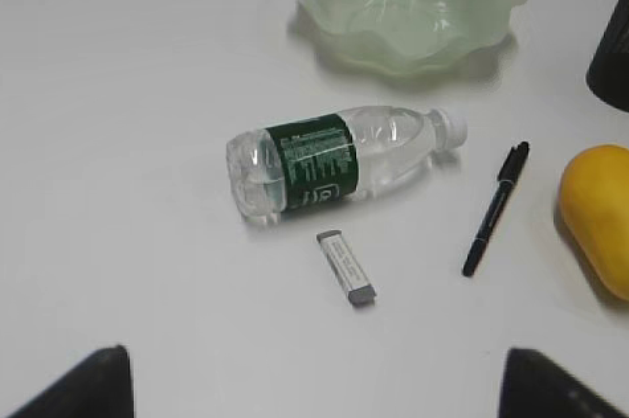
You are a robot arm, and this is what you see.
With 18 cm more along my pointing direction, would I still be short of the yellow mango at 619,213? Yes or no?
yes
How far is it, along the gripper's heading, from the fingertips to the pen at 506,177? Answer in centimeters.
36
What is the lateral distance, with direction, from the gripper tips to the pen at 506,177? Answer in centimeters. Positive means right.
15
How far is the yellow mango at 619,213 laterally from where the fingertips are? Answer in centimeters. Positive means right.
19
